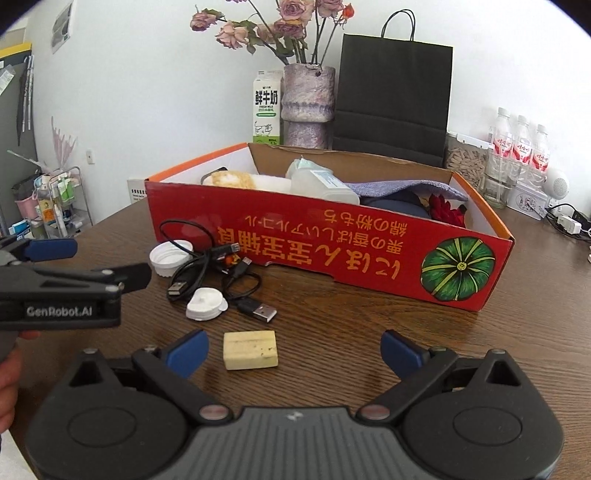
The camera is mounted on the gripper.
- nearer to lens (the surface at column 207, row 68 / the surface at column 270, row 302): The surface at column 270, row 302
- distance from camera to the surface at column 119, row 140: 101.4 centimeters
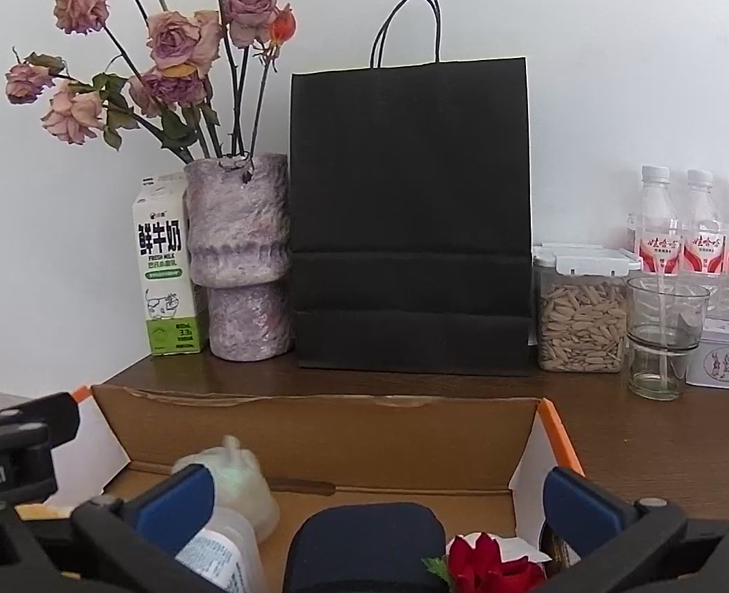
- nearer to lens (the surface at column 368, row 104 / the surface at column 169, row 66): The surface at column 169, row 66
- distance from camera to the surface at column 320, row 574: 18.6 centimeters
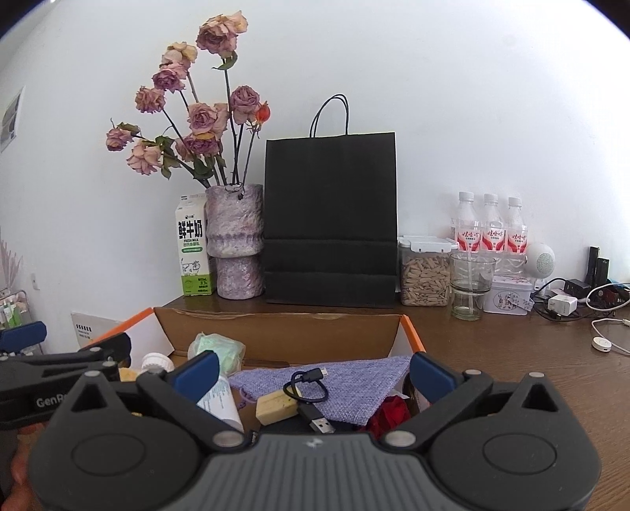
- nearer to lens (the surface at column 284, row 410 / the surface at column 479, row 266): The surface at column 284, row 410
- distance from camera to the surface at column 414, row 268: 53.7 centimeters
